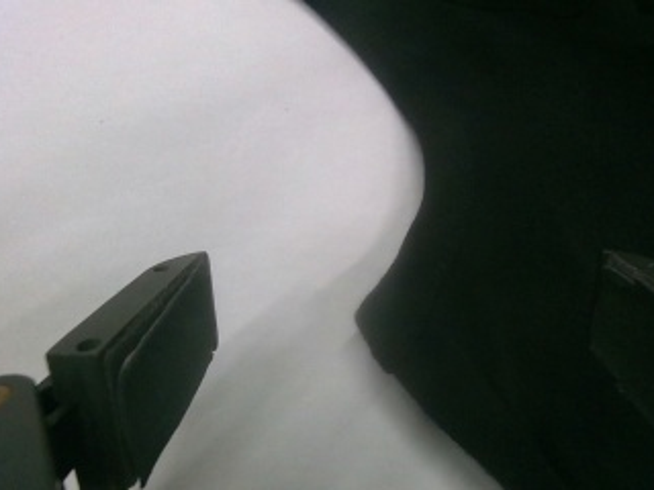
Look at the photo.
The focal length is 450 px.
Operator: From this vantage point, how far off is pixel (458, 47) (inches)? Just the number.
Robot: 7.6
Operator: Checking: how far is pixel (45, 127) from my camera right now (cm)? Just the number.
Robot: 15.2
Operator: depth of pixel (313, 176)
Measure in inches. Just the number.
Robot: 6.2
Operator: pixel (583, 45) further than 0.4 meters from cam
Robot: No
